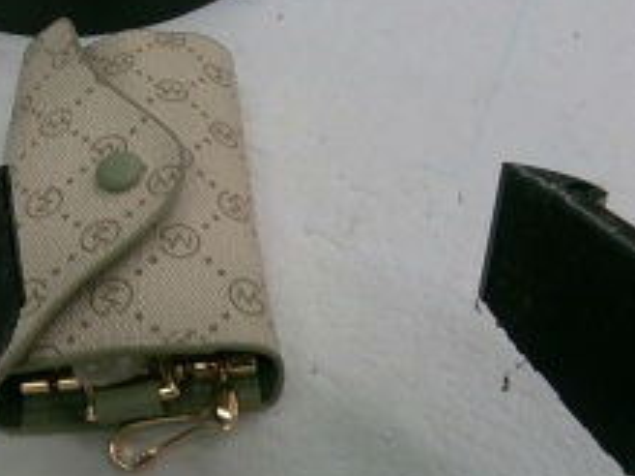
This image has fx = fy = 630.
Checking: how far is the key pouch located at column 146, row 259 from my camera right now, in inches? A rough figure will do. Digits only.
5

What's the distance from my viewpoint to the point at column 204, row 410, in inches? A rough figure will do. Digits only.
5

Depth of the point at column 163, row 230 minus depth of the point at column 517, row 172, in inches? A rough figure will do. Digits only.
1

Find the distance between the point at column 526, row 210 and the camera. Report lengths in inches. A rough figure will do. Digits only.
4

